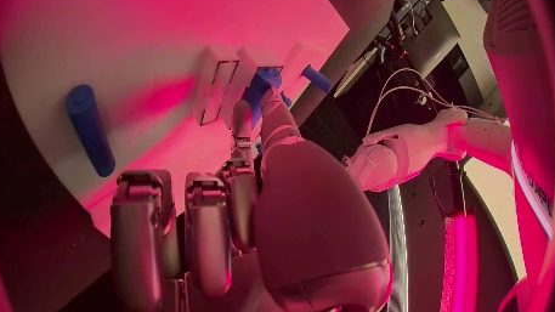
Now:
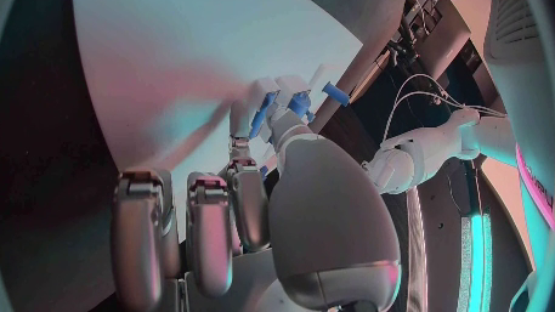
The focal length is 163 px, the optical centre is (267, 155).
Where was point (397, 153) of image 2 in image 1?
[380, 149]
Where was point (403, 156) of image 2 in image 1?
[386, 152]
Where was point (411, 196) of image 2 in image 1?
[392, 192]
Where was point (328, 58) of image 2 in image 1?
[308, 36]
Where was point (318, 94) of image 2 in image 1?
[297, 77]
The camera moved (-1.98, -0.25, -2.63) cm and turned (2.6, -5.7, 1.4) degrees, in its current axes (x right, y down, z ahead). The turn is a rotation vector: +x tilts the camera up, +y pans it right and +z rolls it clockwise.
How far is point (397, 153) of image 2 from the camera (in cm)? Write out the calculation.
Same point in image 1: (380, 149)
Lens distortion: too large to triangulate
Estimated depth: about 30.4 cm
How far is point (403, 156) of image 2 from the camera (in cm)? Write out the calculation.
Same point in image 1: (386, 152)
Lens distortion: too large to triangulate
Estimated depth: about 29.9 cm
